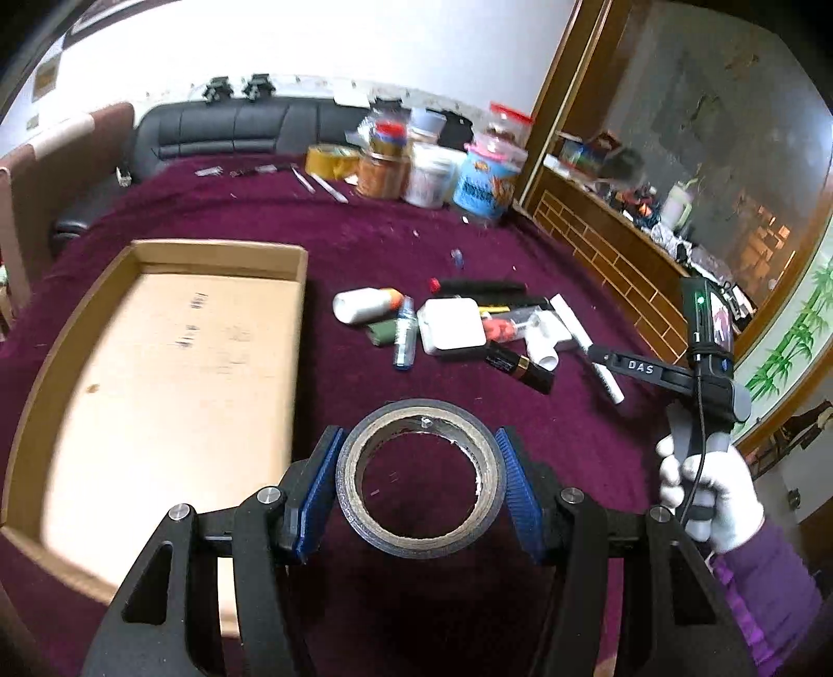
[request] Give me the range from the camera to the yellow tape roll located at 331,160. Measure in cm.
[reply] Roughly 50.5 centimetres.
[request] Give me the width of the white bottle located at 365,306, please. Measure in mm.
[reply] Roughly 31 millimetres.
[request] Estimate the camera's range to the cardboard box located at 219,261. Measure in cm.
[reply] Roughly 25.2 centimetres.
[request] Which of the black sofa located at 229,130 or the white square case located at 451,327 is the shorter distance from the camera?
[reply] The white square case.
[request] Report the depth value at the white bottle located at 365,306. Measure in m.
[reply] Roughly 0.271 metres.
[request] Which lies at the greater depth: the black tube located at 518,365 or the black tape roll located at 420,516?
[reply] The black tube.
